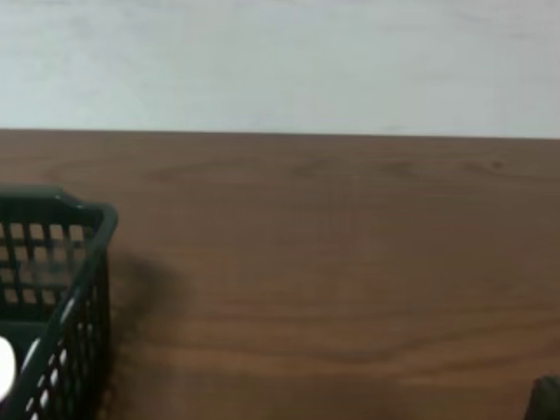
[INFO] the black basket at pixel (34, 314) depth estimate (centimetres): 34.6
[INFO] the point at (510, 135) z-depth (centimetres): 61.4
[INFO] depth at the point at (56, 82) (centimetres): 59.8
